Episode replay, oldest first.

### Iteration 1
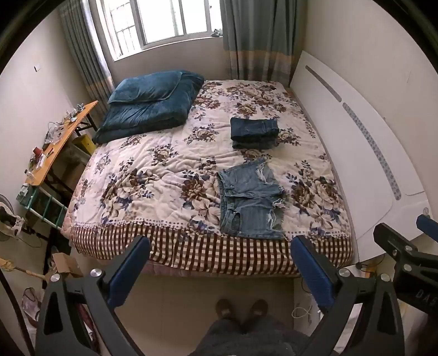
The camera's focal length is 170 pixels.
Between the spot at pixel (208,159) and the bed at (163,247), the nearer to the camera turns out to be the bed at (163,247).
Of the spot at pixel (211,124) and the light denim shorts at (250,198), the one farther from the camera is the spot at pixel (211,124).
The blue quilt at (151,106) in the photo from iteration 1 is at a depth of 121.7 cm.

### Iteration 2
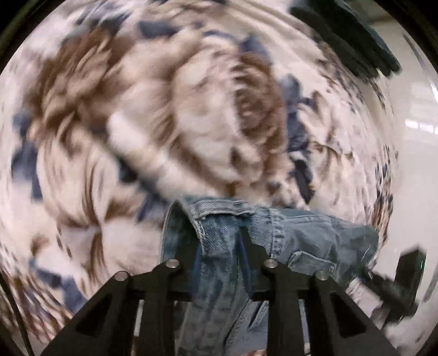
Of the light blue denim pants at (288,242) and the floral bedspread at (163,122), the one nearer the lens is the floral bedspread.
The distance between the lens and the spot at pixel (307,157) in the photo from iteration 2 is 17.8 cm.

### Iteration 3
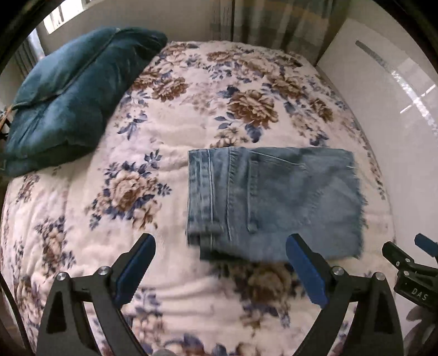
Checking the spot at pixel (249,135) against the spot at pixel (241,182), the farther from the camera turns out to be the spot at pixel (249,135).
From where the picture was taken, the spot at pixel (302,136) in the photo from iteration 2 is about 17.5 cm away.
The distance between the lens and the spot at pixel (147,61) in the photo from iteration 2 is 11.1 cm.
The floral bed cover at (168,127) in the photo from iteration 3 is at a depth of 44.5 cm.
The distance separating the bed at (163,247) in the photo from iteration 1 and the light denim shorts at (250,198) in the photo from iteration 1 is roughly 47.4 cm.
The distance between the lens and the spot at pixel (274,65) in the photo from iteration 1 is 153.3 cm.
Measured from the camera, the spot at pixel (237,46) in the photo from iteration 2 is 14.4 cm away.
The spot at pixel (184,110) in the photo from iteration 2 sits 12.4 cm from the camera.
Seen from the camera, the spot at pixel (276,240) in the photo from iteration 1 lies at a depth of 69.3 cm.
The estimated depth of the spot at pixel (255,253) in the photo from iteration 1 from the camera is 66.0 cm.
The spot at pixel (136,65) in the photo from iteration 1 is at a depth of 161.6 cm.
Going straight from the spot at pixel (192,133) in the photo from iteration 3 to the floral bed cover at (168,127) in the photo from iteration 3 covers 7.2 cm.
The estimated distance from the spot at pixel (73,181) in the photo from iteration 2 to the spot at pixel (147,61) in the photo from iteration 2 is 11.5 cm.
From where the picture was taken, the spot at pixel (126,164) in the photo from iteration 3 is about 39.3 cm away.
